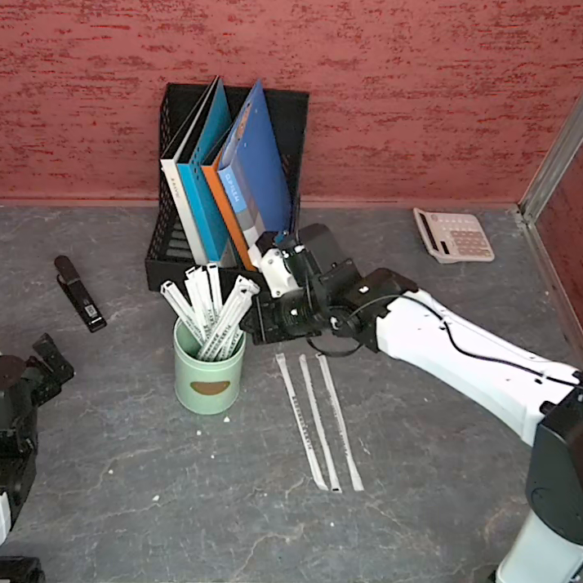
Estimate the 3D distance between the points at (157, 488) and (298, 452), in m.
0.217
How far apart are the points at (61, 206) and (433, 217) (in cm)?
75.8
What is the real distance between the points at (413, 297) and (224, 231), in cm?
42.7
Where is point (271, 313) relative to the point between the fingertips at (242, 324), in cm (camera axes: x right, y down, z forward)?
3.4, -2.5, -9.4
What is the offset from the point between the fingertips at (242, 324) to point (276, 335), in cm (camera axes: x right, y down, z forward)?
4.0, 0.3, -9.5
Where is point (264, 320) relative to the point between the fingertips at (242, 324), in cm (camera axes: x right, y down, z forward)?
2.5, -1.6, -10.4
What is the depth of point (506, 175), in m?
1.214
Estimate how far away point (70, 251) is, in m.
1.152
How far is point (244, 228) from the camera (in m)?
0.940
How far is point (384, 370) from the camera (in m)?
0.995
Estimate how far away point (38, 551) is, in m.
0.815
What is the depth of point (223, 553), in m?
0.816
